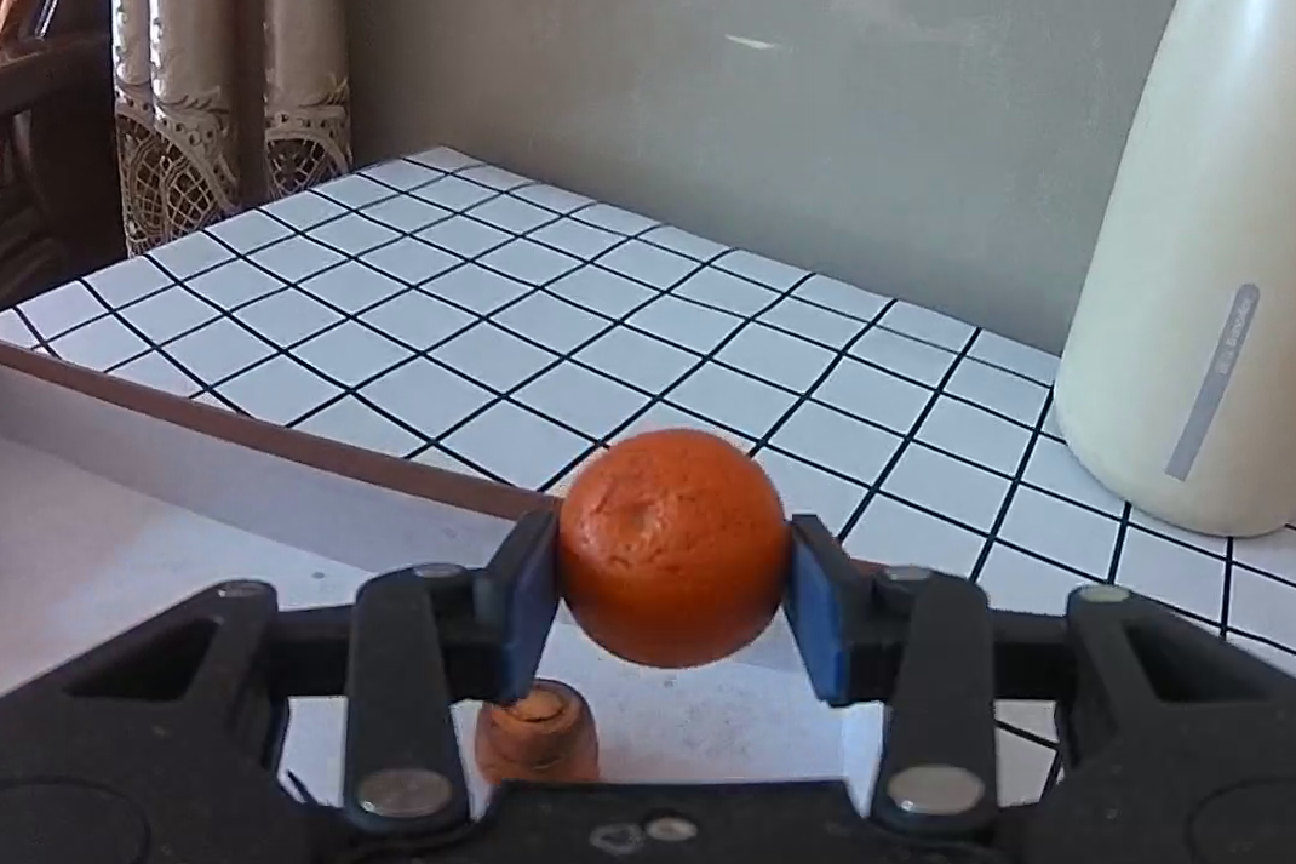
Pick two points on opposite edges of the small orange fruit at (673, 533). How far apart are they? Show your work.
Physical span ≈ 3.8 cm
Edges: (673, 430), (673, 667)
Span in the image = 667 - 430 = 237 px
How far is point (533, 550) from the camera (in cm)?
12.2
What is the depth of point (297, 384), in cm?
35.1
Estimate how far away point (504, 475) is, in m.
0.318
